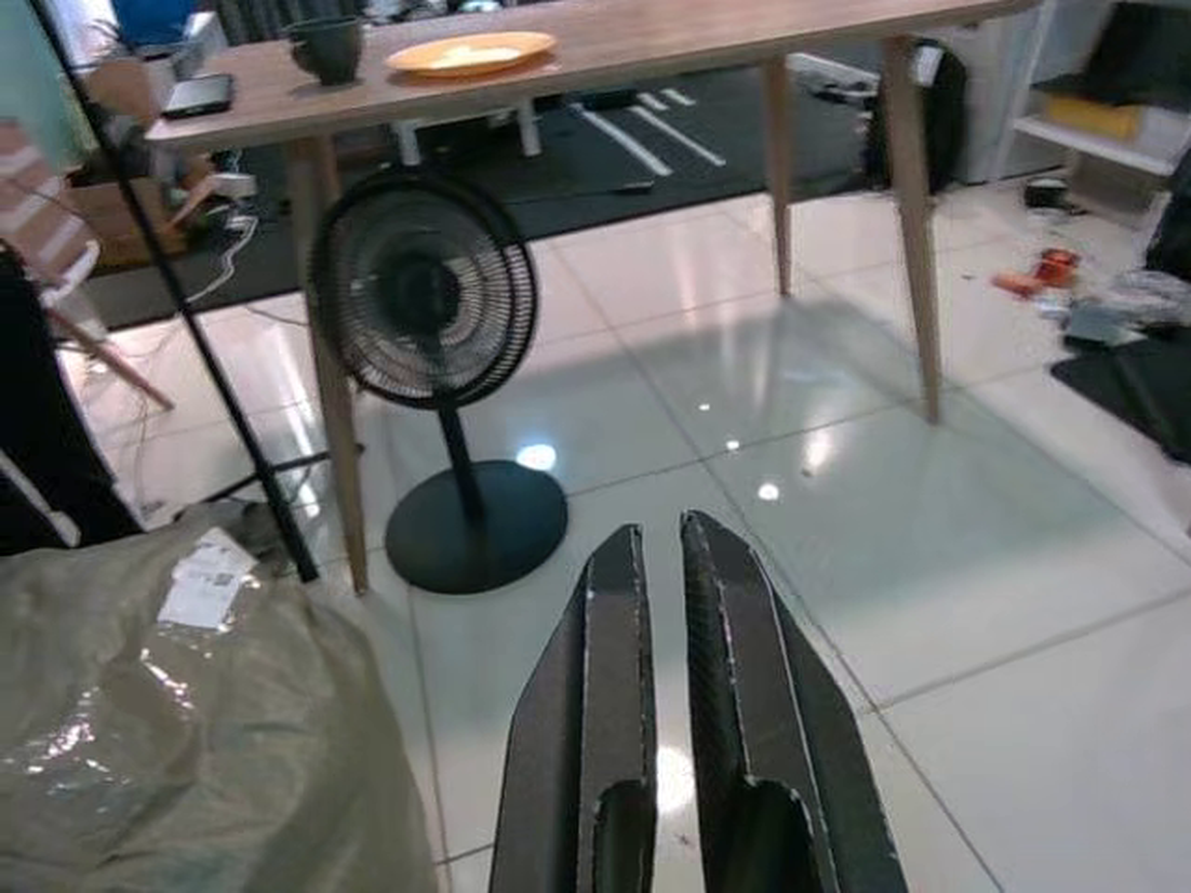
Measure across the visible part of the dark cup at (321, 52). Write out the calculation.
Real size ≈ 7.6 cm
Opposite edges: (293, 52), (361, 52)
Size in the image = 361 - 293 = 68 px
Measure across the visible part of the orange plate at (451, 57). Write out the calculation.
Real size ≈ 19.0 cm
Opposite edges: (390, 65), (552, 45)
Size in the image = √((552 - 390)² + (65 - 45)²) = 163 px
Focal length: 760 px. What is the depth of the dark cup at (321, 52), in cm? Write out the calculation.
Depth = focal length · real size / size in the image = 760 · 7.6 / 68 = 84.9 cm
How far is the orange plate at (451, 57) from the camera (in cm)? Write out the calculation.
Depth = focal length · real size / size in the image = 760 · 19.0 / 163 = 88.6 cm
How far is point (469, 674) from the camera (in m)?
0.968
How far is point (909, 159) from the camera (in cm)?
106.6
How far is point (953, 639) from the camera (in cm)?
94.3
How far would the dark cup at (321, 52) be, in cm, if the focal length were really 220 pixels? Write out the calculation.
Depth = focal length · real size / size in the image = 220 · 7.6 / 68 = 24.6 cm
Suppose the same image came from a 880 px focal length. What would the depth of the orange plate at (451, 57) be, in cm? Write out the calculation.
Depth = focal length · real size / size in the image = 880 · 19.0 / 163 = 102.6 cm
